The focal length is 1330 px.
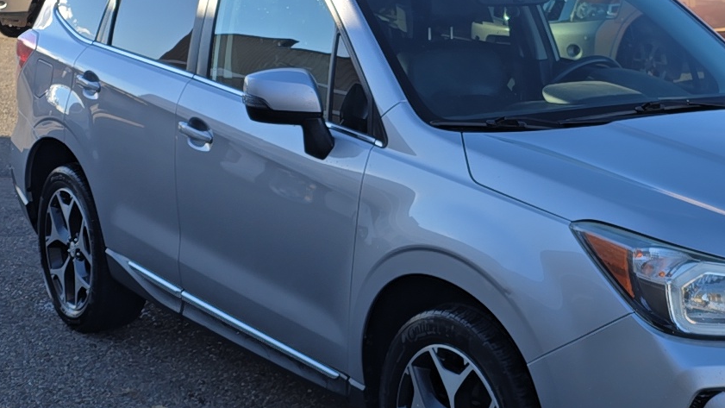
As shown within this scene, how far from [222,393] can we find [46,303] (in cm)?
160

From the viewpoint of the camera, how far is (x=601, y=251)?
319 cm

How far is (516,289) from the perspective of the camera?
131 inches

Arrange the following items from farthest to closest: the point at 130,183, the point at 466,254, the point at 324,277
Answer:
the point at 130,183, the point at 324,277, the point at 466,254

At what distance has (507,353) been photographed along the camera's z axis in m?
3.39

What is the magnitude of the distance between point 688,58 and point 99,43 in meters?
2.42

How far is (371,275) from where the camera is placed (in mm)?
3855

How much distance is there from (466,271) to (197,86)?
1669mm

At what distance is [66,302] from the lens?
19.5ft

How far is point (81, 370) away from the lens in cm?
547

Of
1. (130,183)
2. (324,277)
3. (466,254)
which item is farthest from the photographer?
(130,183)

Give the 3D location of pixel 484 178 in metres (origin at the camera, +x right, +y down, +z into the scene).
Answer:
(0.32, -0.07, 3.55)

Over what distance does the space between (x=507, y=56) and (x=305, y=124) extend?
721 millimetres

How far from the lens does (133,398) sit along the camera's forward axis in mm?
5137

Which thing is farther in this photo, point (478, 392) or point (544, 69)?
point (544, 69)

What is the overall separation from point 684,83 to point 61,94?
2.66 m

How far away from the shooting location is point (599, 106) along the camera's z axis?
4.13 metres

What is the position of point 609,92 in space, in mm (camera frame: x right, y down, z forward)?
(800, -361, 4267)

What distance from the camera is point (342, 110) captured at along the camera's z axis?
13.4 feet

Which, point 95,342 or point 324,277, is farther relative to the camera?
point 95,342

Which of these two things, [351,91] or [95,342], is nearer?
[351,91]

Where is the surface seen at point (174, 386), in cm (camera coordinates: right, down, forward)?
(-72, 70, 526)

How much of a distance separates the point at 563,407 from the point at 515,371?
0.60 feet
